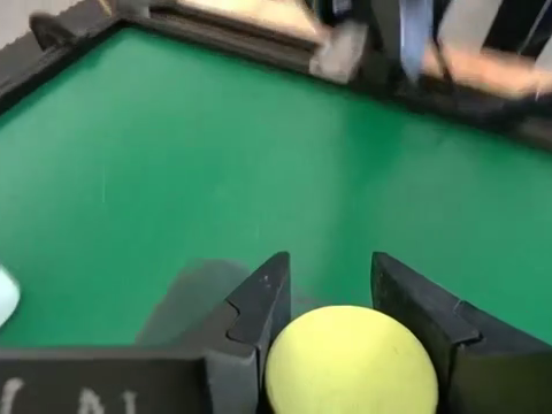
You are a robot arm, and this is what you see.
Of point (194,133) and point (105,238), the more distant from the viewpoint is point (194,133).
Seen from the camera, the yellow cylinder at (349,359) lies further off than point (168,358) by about 0.034 meters.
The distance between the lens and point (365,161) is 0.391 meters.
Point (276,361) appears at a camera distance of 0.067 meters.
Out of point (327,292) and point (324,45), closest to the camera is point (327,292).
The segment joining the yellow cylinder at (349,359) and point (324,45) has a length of 0.484 meters.
